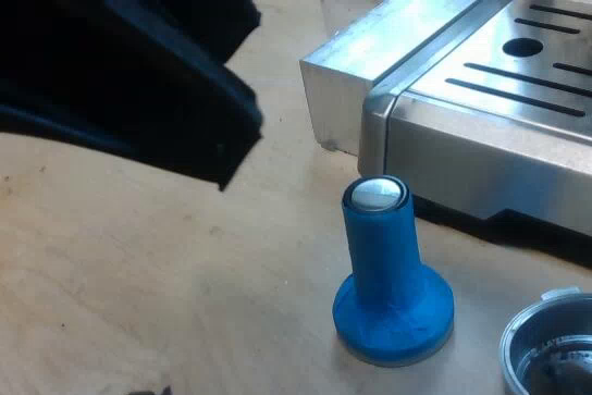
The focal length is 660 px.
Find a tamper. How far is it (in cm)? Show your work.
Position in the image: (391, 278)
Edges: (393, 177), (393, 366)
Size in the image = 366 − 177 = 189 px
Physical size ≈ 7.6 cm
Depth = focal length × physical size ÷ size in the image = 660 × 7.6 ÷ 189 = 26.5 cm
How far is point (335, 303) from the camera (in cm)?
28.2
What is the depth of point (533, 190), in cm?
27.3
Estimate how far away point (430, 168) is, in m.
0.302
